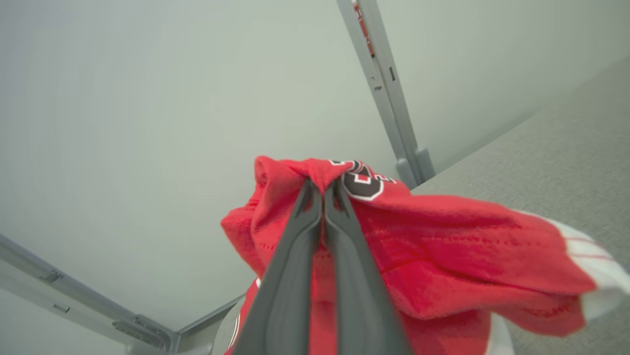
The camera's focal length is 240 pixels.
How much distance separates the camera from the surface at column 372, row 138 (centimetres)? Looks like 64.6cm.
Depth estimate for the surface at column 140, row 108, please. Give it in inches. I'd estimate 20.0in.
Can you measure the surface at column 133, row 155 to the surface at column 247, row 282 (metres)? Approximately 0.518m.
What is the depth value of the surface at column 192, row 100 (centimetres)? 52.2cm from the camera.
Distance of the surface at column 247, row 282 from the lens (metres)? It's roughly 0.797m from the lens.
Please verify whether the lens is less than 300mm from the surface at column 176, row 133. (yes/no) No.
